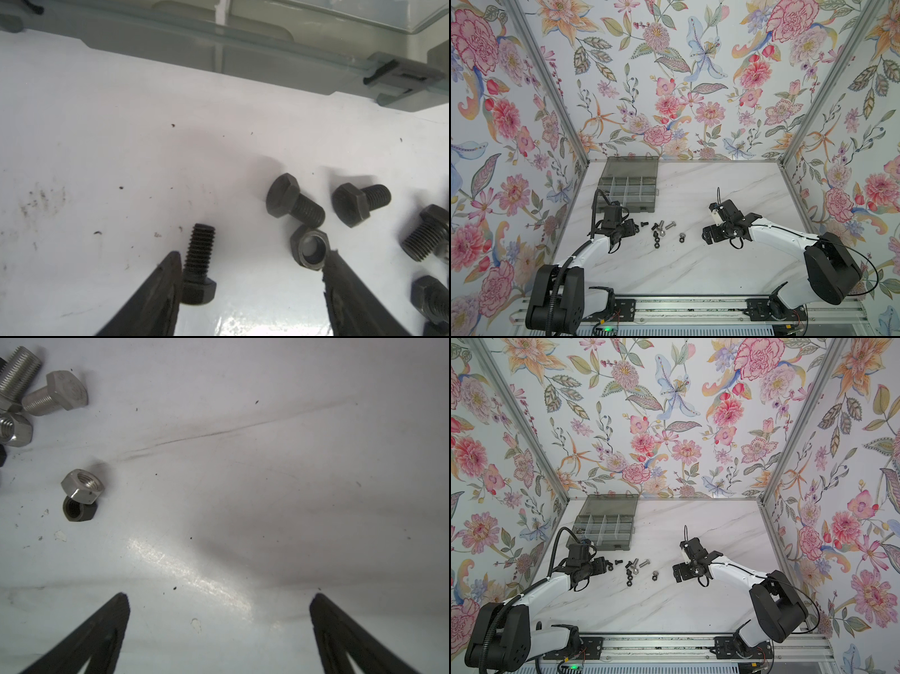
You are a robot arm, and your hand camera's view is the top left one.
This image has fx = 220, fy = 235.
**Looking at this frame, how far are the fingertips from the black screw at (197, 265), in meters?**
0.038 meters

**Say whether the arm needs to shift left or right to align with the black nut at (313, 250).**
Right

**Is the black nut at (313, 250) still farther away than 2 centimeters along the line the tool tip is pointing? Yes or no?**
Yes

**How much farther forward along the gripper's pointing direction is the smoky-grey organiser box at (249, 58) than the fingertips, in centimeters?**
6.1 centimeters

